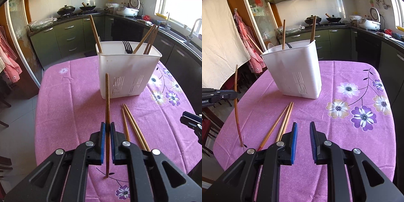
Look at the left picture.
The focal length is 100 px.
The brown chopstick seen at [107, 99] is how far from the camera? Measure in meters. Approximately 0.137 m
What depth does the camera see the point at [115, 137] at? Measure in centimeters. Approximately 8.7 cm
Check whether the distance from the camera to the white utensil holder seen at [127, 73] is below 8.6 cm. No
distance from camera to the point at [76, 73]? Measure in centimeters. Approximately 36.5 cm
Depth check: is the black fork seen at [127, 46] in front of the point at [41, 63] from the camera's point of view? Yes
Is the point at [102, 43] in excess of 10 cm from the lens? Yes
